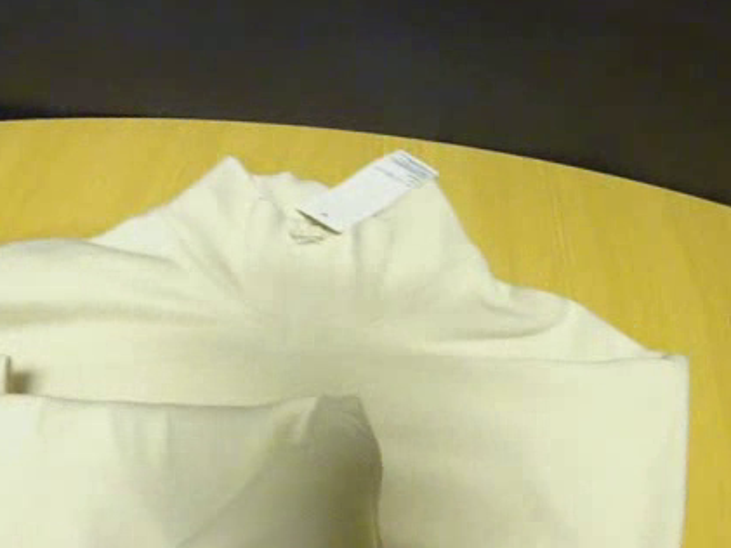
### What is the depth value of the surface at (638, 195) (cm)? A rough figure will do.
About 42 centimetres from the camera.

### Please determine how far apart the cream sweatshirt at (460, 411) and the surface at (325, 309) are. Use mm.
Just about 96 millimetres.

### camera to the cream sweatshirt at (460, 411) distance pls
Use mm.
I'd estimate 267 millimetres.

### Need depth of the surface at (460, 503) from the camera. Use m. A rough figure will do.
It's 0.23 metres away.

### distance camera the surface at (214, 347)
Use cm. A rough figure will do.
The surface at (214, 347) sits about 28 centimetres away.

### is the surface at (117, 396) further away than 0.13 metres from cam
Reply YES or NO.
YES

